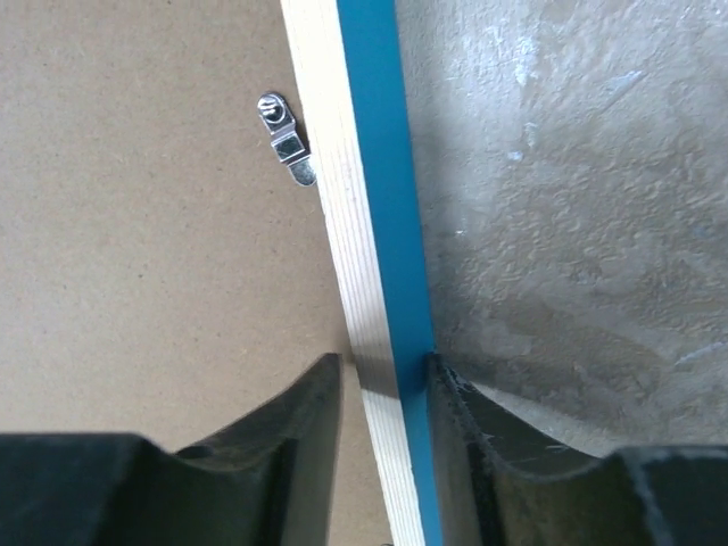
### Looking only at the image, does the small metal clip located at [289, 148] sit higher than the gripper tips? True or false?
True.

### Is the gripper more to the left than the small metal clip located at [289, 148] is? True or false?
False

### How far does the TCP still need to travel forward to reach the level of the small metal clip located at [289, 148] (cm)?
Around 3.5 cm forward.

